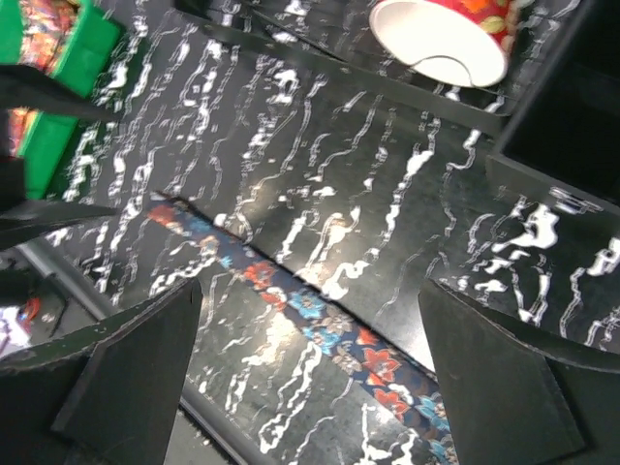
1. Do you know how far the fingertips are from the fabric at column 390, row 377? Answer in inches. Number only.
9.8
